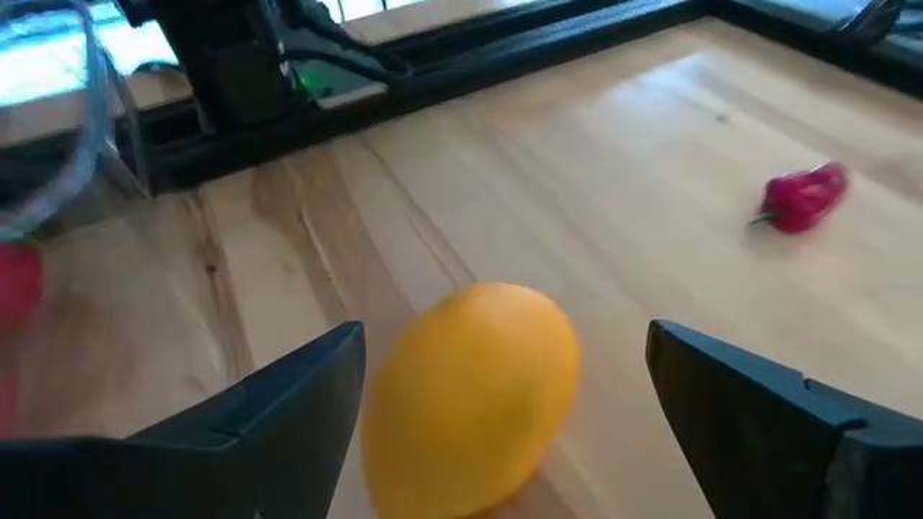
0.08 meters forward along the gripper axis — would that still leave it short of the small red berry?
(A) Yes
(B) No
(A) Yes
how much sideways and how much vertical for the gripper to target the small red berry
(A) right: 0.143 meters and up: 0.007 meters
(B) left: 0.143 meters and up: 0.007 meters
(A) right: 0.143 meters and up: 0.007 meters
